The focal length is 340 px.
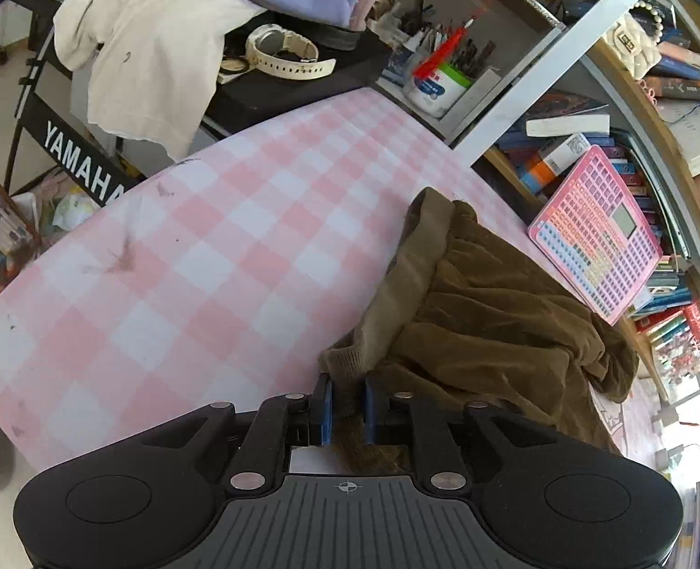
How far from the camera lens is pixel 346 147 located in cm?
30.5

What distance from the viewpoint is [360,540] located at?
0.044 m

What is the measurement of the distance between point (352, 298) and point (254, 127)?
0.162m

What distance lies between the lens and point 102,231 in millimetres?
141

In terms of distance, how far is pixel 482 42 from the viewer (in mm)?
548

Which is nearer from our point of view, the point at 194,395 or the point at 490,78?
the point at 194,395

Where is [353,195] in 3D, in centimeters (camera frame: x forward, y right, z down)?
(26.8, 0.3, -7.1)

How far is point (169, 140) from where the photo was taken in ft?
0.885

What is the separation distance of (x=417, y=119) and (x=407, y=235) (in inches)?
14.98

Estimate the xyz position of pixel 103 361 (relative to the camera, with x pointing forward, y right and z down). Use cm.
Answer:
(11.4, -10.4, 3.1)

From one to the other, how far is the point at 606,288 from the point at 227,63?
680 millimetres

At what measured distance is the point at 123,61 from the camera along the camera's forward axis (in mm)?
224

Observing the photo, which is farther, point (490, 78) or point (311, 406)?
point (490, 78)

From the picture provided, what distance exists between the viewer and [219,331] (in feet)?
0.499

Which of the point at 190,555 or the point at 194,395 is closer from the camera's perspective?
the point at 190,555

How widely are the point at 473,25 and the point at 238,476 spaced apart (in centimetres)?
82.1

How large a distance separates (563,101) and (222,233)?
55.4 cm

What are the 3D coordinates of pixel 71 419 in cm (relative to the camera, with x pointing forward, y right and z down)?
(9.4, -11.0, 5.2)

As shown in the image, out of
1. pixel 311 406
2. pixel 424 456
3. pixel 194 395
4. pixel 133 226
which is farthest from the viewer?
pixel 133 226

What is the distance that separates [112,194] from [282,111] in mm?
592

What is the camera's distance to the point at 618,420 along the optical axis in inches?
14.37

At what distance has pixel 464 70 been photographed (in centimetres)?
47.5

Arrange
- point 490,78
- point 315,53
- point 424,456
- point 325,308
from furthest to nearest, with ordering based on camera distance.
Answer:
1. point 490,78
2. point 315,53
3. point 325,308
4. point 424,456
